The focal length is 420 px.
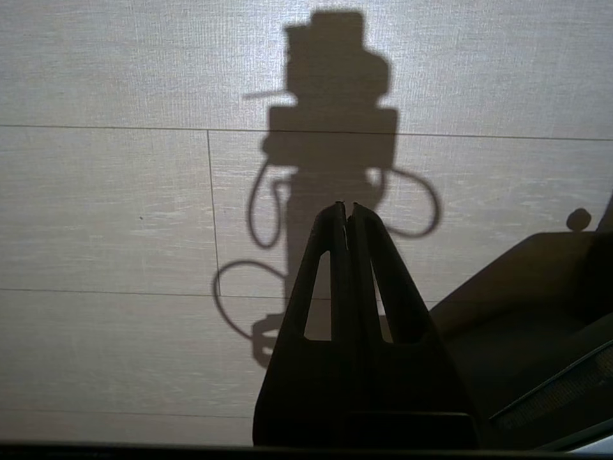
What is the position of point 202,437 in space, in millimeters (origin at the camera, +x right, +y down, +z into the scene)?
(-150, 300, 594)

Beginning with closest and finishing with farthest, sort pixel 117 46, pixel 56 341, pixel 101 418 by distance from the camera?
1. pixel 117 46
2. pixel 56 341
3. pixel 101 418

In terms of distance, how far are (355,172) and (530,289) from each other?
0.253 metres

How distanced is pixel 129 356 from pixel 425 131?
45.7 centimetres

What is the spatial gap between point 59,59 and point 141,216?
169 mm

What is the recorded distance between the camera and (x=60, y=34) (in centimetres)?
39.0

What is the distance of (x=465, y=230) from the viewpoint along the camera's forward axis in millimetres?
458

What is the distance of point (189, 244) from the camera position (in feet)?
1.544

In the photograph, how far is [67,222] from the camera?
46.6 cm

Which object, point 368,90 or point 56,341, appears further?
point 56,341

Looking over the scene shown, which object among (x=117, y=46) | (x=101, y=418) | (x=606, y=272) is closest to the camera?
(x=117, y=46)

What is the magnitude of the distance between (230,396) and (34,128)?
15.70 inches

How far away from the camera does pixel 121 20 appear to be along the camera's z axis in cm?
38.4

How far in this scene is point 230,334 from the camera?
20.43 inches

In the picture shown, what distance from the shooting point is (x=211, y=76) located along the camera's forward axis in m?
0.401

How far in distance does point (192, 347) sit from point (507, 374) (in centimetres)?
36.8

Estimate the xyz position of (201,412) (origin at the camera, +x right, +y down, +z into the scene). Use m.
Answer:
(-0.147, 0.255, 0.575)

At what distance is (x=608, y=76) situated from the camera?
393 millimetres

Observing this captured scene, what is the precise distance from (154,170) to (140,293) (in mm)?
157

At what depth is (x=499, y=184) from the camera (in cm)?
43.7

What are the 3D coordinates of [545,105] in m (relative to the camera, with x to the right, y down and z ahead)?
(0.235, -0.122, 0.405)

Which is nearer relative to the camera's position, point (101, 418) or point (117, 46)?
point (117, 46)

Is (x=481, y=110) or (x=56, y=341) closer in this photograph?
(x=481, y=110)
